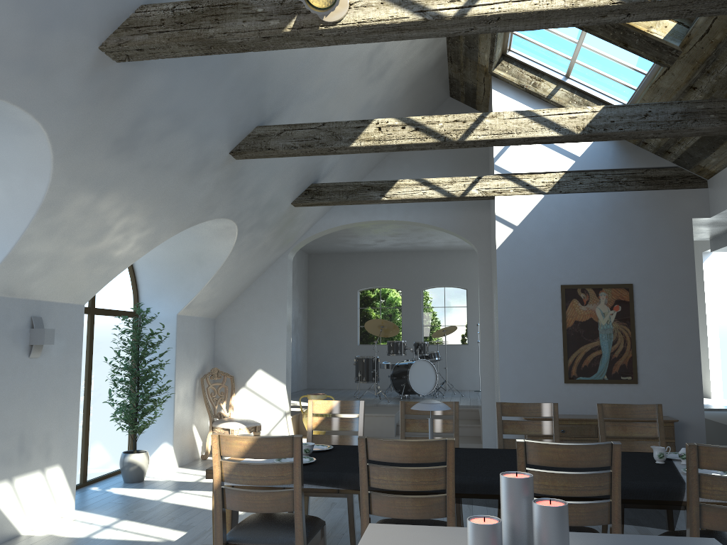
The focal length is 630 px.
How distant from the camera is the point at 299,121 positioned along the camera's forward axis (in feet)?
19.5

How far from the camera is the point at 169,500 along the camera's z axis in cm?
590

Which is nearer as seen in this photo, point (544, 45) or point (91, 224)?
point (91, 224)

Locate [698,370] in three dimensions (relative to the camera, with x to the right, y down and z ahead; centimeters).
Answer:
(345, 101, 647)

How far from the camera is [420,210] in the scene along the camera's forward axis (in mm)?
8417

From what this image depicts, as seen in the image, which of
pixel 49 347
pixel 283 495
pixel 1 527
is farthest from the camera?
pixel 49 347

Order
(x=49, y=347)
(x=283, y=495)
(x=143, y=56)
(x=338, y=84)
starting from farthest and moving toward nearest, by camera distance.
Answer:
1. (x=338, y=84)
2. (x=49, y=347)
3. (x=143, y=56)
4. (x=283, y=495)

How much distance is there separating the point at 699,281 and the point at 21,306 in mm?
10777

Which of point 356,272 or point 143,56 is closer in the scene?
point 143,56

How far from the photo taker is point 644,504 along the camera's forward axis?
3.19 metres

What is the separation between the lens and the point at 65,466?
17.7ft

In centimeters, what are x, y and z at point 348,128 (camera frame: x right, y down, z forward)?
(-13, -122, 531)

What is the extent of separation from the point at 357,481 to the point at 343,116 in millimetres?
4174

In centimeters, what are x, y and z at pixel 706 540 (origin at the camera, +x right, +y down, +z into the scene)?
(100, 78, 183)

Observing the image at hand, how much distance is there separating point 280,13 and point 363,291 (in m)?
10.6

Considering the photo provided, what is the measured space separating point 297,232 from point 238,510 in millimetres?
5500

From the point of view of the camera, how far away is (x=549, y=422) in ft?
15.7

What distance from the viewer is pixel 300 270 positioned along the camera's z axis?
1329cm

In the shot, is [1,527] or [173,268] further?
[173,268]

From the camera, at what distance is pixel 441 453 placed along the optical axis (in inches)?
117

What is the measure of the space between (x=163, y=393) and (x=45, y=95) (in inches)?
163

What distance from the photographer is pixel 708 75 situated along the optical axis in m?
4.97

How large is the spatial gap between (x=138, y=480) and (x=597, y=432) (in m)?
4.76
